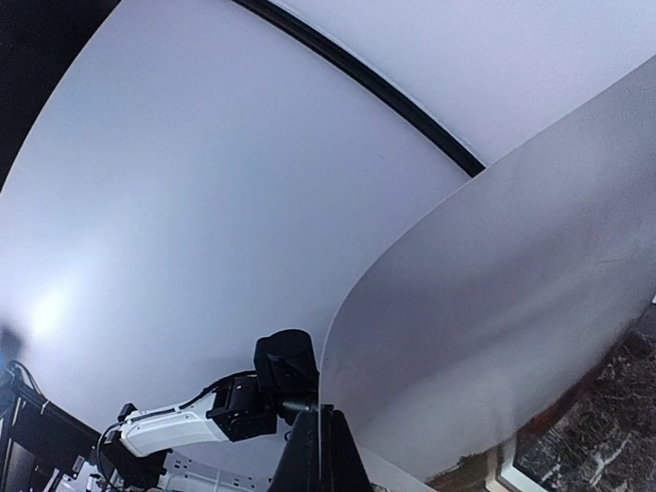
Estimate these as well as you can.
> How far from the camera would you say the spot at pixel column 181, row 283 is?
641 millimetres.
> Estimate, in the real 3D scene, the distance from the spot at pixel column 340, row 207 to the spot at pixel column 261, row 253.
177 millimetres.
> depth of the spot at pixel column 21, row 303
569 millimetres.
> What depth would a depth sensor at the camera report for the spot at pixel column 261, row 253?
666 millimetres.
